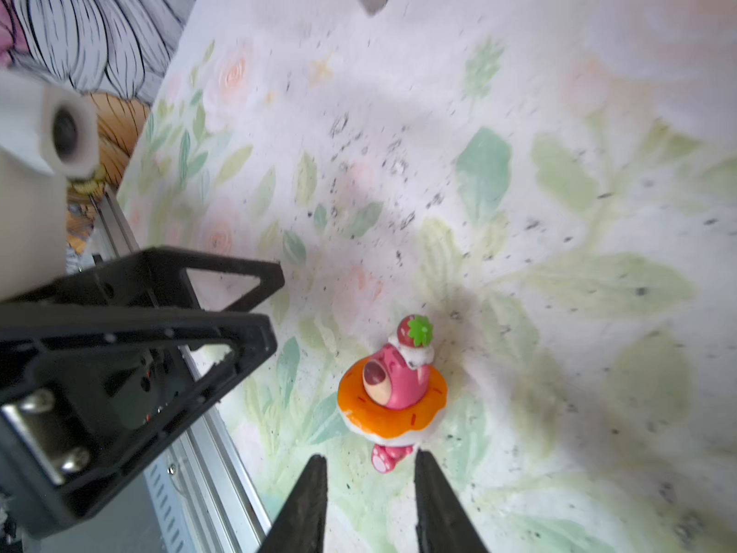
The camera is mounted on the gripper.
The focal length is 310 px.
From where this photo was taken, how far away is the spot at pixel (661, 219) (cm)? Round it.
roughly 13 cm

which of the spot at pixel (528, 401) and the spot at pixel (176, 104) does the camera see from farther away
the spot at pixel (176, 104)

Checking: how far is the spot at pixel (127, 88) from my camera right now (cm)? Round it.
roughly 47 cm

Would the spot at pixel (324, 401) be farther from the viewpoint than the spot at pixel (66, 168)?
yep

